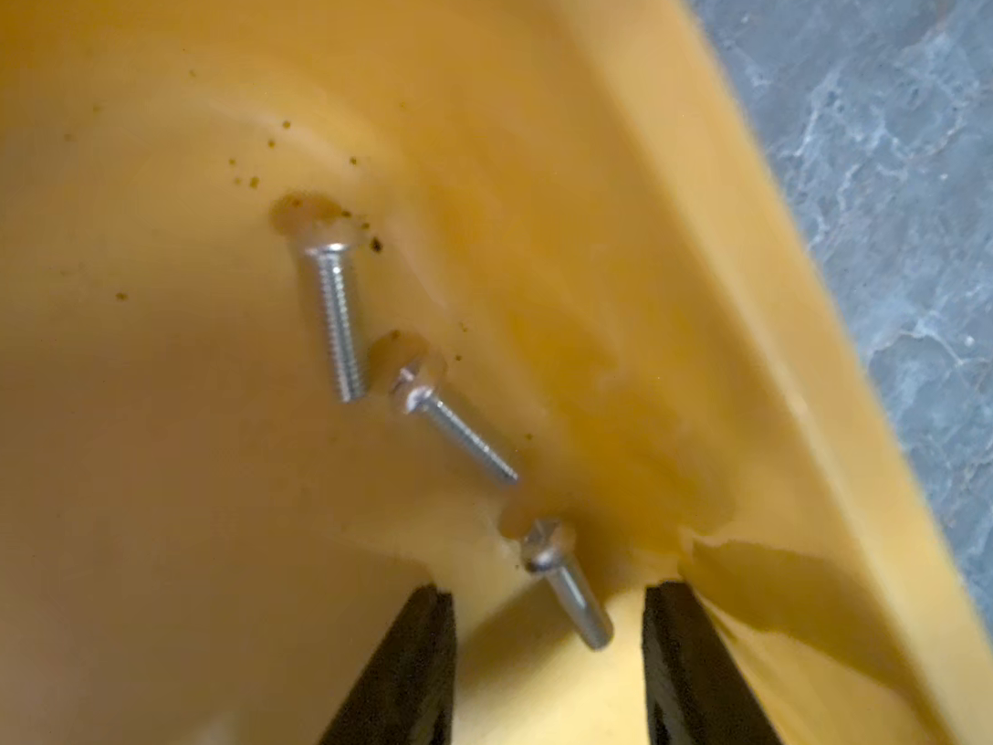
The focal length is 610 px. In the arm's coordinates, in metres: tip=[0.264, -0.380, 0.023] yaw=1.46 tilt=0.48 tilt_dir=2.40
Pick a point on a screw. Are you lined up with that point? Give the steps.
Screw: pixel (546, 548)
Where the gripper would land: (523, 603)
Offset right in the image ≈ 0.003 m
Offset up in the image ≈ 0.009 m
Image right, in the arm's axes = (cos(yaw), sin(yaw)) = (cos(1.46), sin(1.46)) = (0.111, 0.994)
Image up, in the arm's axes = (-sin(yaw), cos(yaw)) = (-0.994, 0.111)
Move = offset right × image right + offset up × image up = 0.003 × (0.111, 0.994) + 0.009 × (-0.994, 0.111) = (-0.009, 0.004) m
Goal = tip + move = (0.264, -0.380) + (-0.009, 0.004) = (0.255, -0.376) m
Distance to move = √((-0.009)² + 0.004²) = 0.010 m
Lined up (within 0.02 m)? 0.010 < 0.02, so yes
